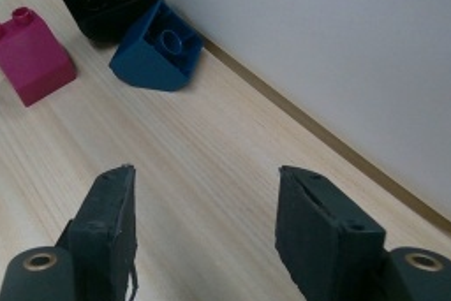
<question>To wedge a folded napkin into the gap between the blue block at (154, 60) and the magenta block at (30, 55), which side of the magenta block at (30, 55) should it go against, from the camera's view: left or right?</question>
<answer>right</answer>
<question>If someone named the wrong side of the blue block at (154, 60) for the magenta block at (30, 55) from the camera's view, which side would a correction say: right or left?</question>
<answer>left</answer>
